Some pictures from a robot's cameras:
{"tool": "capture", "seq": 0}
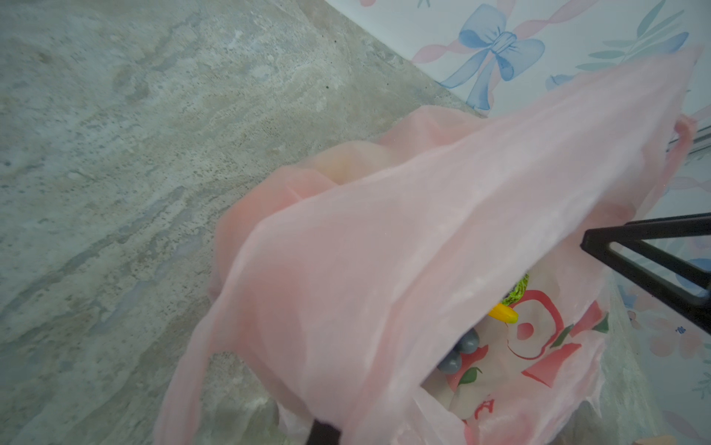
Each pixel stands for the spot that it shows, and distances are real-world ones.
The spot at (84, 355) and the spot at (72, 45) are 17 centimeters apart.
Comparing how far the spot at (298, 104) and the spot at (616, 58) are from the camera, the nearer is the spot at (298, 104).
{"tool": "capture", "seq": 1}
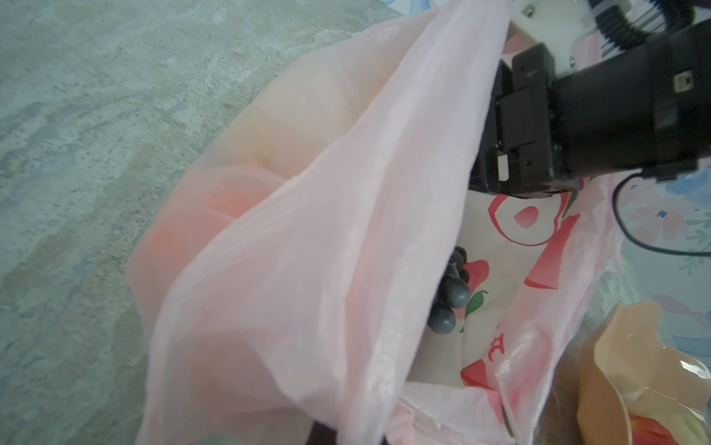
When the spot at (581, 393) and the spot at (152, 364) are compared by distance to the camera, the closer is the spot at (152, 364).
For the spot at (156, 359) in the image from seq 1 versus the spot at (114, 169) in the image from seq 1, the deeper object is the spot at (114, 169) in the image from seq 1.
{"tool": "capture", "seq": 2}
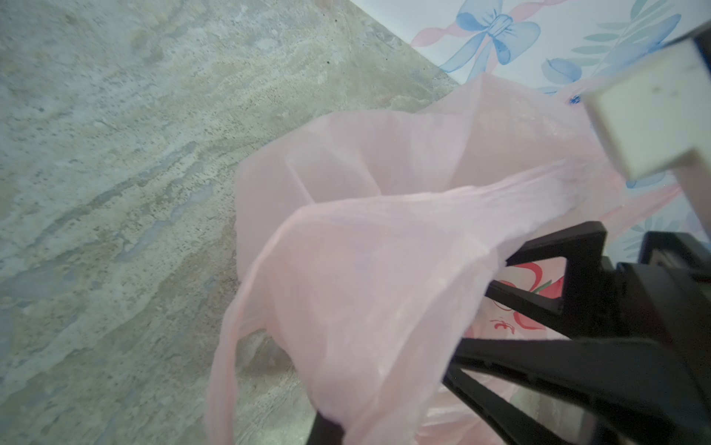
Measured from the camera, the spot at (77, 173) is 14 centimeters away.
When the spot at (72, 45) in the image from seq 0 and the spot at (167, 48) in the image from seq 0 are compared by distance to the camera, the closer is the spot at (72, 45) in the image from seq 0.
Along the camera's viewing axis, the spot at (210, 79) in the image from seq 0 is 19 centimeters out.
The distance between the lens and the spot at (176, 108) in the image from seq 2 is 17 centimeters.
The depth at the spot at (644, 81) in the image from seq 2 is 7 centimeters.
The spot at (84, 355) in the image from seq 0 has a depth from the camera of 12 centimeters.
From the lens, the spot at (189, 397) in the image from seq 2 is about 13 centimeters away.
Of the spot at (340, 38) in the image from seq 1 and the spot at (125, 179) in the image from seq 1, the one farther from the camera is the spot at (340, 38) in the image from seq 1.
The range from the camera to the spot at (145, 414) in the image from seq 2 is 12 centimeters.
